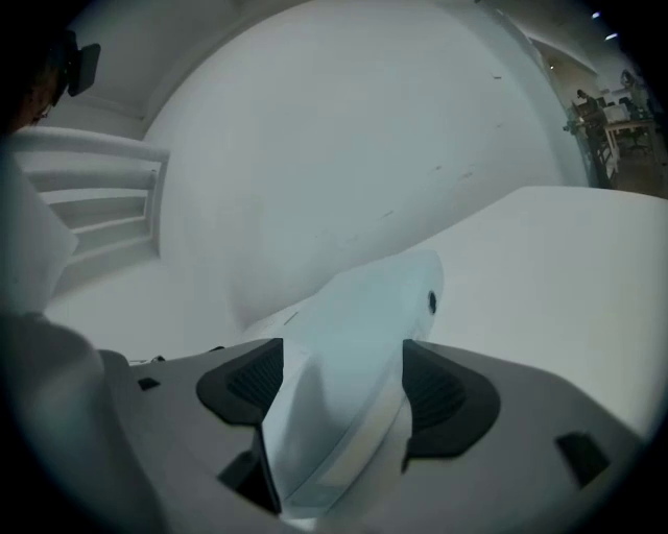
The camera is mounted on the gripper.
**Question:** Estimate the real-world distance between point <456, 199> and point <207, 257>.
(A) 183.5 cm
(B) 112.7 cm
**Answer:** (B) 112.7 cm

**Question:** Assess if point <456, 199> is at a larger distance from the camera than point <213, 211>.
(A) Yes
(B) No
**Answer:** (B) No

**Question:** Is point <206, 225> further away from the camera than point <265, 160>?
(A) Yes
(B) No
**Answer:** (A) Yes

